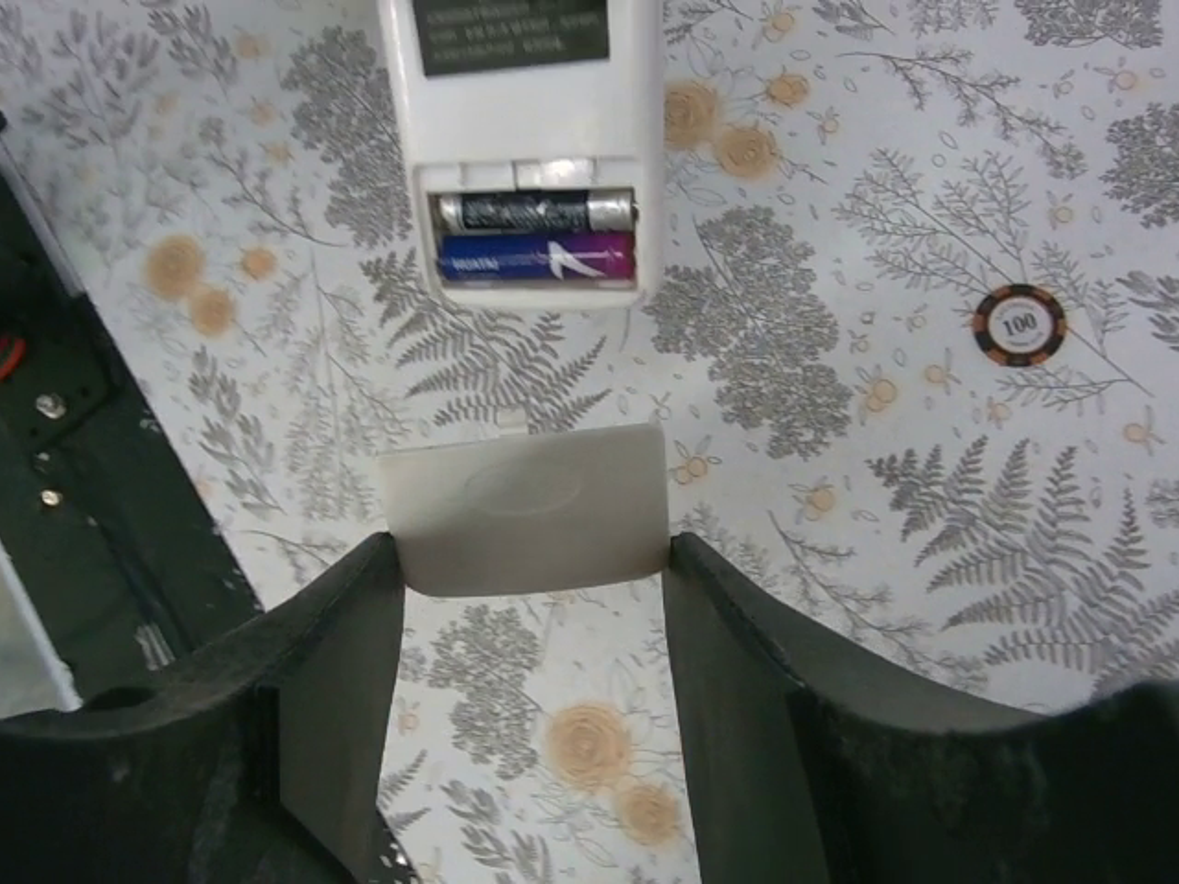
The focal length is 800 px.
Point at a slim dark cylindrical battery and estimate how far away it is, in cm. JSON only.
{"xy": [516, 210], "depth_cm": 16.5}
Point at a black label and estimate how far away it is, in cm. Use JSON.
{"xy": [483, 35], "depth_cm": 14.7}
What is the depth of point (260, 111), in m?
0.471
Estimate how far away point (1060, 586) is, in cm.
35.3
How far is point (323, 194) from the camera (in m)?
0.454
